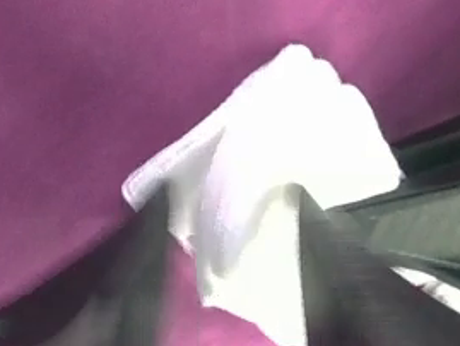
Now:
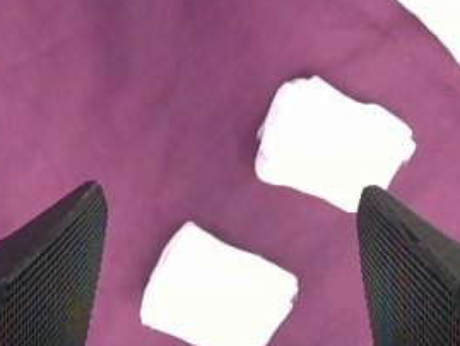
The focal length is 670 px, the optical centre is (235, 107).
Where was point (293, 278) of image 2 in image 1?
out of view
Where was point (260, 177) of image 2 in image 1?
out of view
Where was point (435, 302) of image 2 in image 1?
on the gripper
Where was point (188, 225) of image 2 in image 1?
out of view
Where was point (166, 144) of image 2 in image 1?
out of view
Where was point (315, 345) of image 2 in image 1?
out of view
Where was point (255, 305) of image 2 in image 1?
out of view
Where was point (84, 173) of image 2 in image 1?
out of view
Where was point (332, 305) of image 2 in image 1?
out of view
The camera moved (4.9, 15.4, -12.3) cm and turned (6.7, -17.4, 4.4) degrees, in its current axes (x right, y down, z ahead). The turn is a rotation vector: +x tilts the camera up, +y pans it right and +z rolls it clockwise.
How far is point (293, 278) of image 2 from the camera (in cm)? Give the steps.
Same point in image 1: out of view, so can't triangulate
Depth by eye ≈ 34.0 cm
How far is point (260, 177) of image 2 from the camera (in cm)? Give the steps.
Same point in image 1: out of view, so can't triangulate
Depth by eye ≈ 31.3 cm
